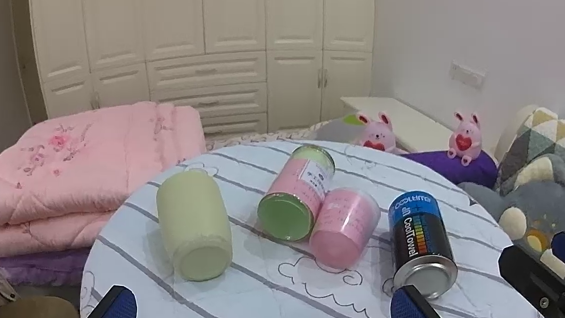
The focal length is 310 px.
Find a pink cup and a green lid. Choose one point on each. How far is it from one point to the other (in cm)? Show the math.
Pink cup: pixel (347, 221), depth ≈ 30.2 cm
Green lid: pixel (286, 219), depth ≈ 34.3 cm
Gap across the image ≈ 5.9 cm
Depth gap = 34.3 - 30.2 = 4.1 cm
Distance = √(gap across the image² + depth gap²) = √(5.9² + 4.1²) = 7.2 cm
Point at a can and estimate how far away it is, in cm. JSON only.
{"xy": [422, 250], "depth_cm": 25.1}
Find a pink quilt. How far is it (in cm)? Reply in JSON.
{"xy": [52, 189], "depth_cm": 76.6}
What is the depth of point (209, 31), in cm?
176.2
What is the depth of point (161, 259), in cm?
33.3
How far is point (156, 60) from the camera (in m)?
1.793
